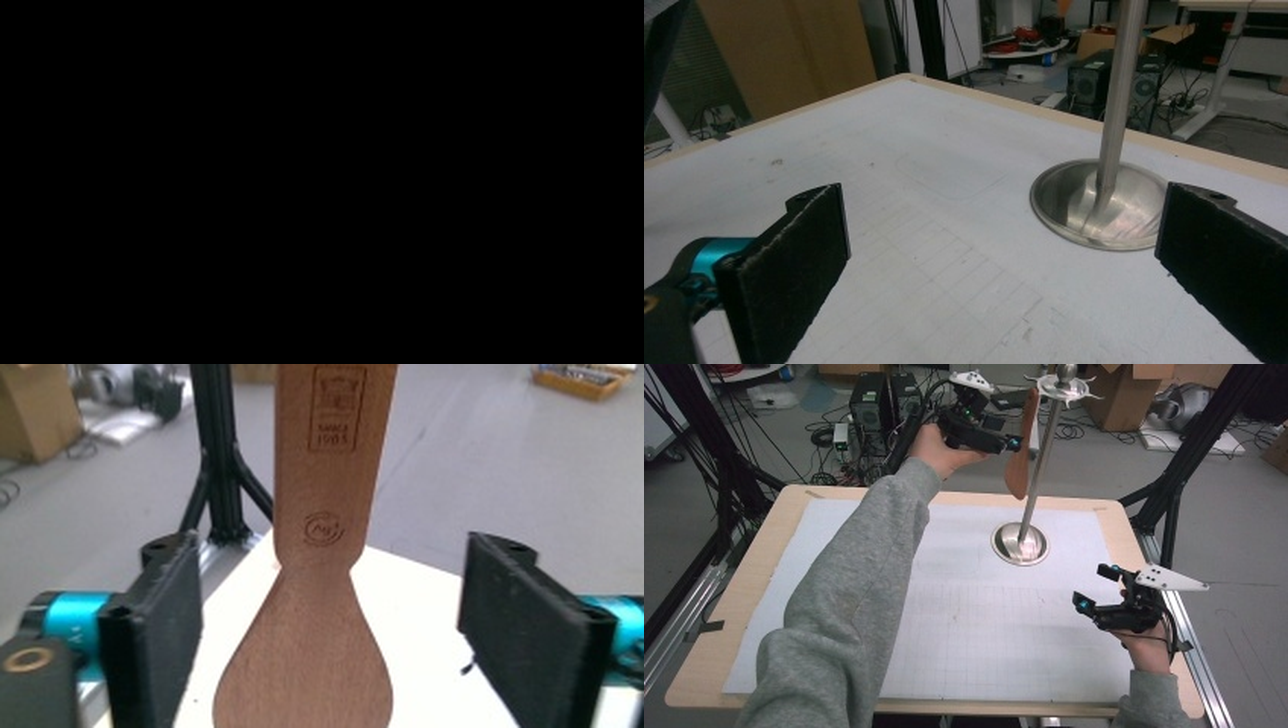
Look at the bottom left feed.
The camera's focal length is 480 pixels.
Please verify whether the lens is less than 0.07 meters from the wooden spatula located at (311, 611).
A: No
B: Yes

A

Which is farther away in this picture, the spot at pixel (516, 454) or the spot at pixel (14, 538)?
A: the spot at pixel (516, 454)
B: the spot at pixel (14, 538)

A

How far off is the spot at pixel (118, 421) from whoever took this picture?
A: 3.23 meters
B: 2.12 meters

B

i need the depth for the spot at pixel (389, 432)
A: 2.20 meters
B: 1.09 meters
C: 0.54 meters

A

